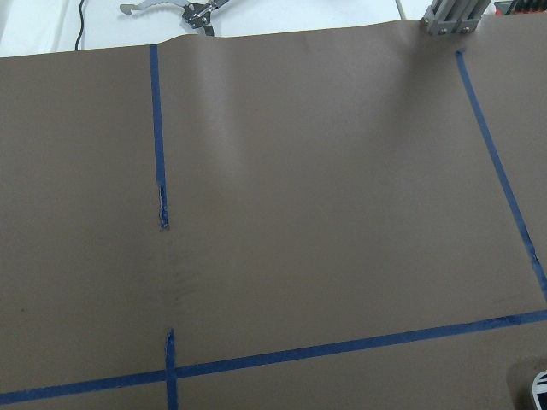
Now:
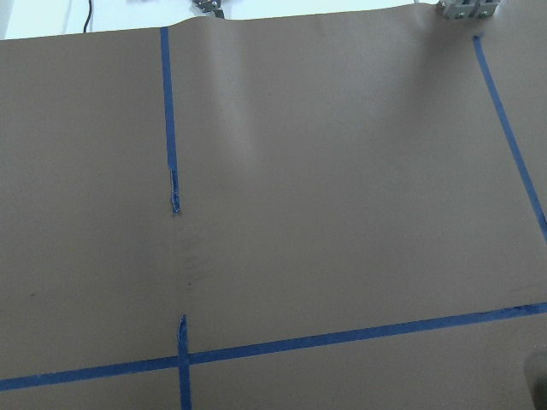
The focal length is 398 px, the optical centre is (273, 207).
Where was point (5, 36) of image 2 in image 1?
[0, 54]
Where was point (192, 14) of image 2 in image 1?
[183, 30]
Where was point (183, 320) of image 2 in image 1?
[171, 334]
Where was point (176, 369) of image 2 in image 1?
[163, 383]
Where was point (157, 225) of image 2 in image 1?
[146, 240]
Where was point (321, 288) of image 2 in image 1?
[307, 301]
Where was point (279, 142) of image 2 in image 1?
[266, 157]
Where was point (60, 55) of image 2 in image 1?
[51, 72]
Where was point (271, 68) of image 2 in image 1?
[258, 84]
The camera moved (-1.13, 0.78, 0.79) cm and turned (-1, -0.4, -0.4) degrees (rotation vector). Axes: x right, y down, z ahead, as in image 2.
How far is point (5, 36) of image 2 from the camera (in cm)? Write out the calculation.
In image 1: (0, 54)
Lens distortion: small
With the camera's turn undone = (0, 54) rotated by (1, 0.4, 0.4) degrees = (3, 45)
Disparity in y = 45 - 36 = 9 px, too small to triangulate
Depth by eye ≈ 60.2 cm
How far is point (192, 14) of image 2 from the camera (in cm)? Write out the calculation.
In image 1: (183, 30)
Lens distortion: small
With the camera's turn undone = (183, 30) rotated by (1, 0.4, 0.4) degrees = (186, 21)
Disparity in y = 21 - 14 = 7 px, too small to triangulate
Depth by eye ≈ 64.9 cm
